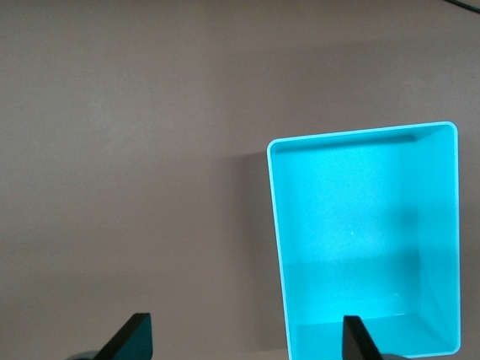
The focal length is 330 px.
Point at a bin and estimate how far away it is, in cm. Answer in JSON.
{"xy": [370, 244], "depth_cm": 52.5}
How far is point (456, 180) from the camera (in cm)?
41.2
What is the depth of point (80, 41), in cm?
48.7
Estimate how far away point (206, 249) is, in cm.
52.9
